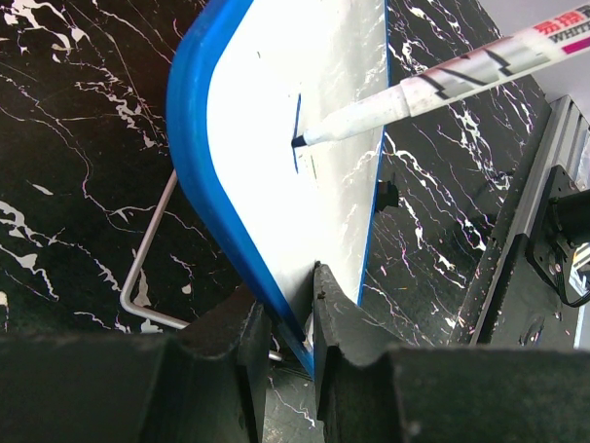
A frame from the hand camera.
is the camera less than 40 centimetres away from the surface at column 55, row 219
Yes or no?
Yes.

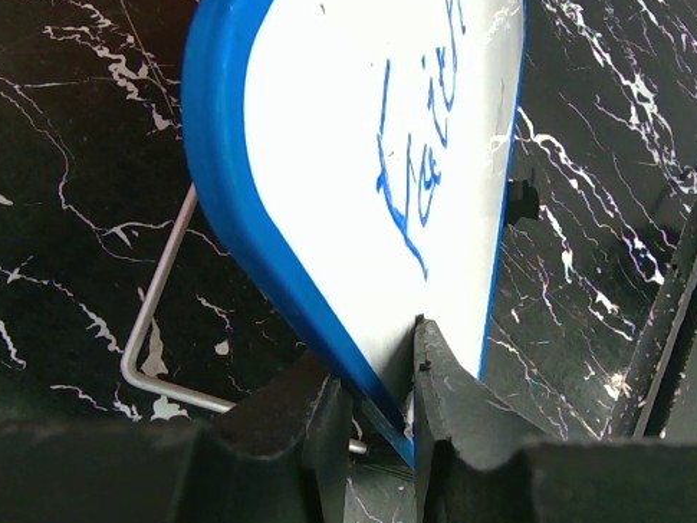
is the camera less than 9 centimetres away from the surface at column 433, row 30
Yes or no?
No.

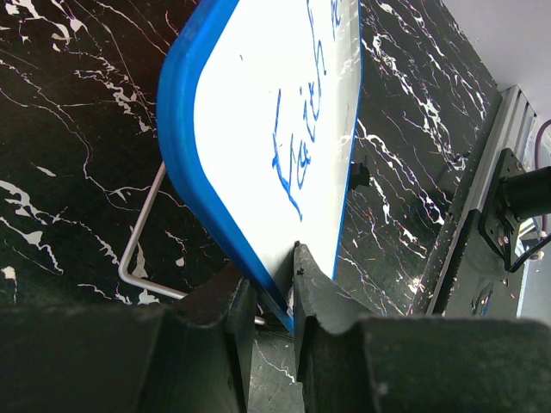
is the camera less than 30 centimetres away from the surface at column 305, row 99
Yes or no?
Yes.

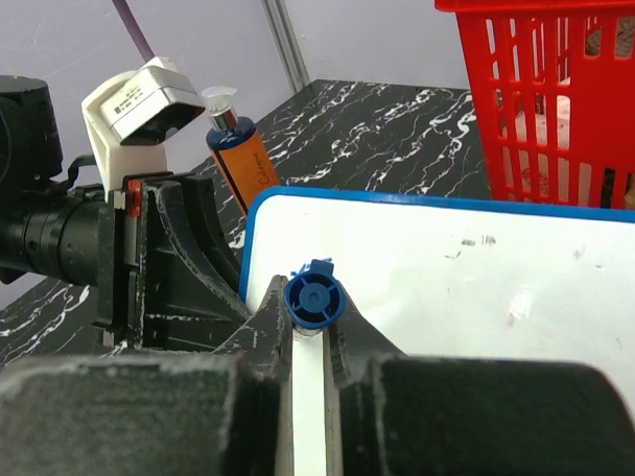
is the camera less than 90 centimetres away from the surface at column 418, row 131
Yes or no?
Yes.

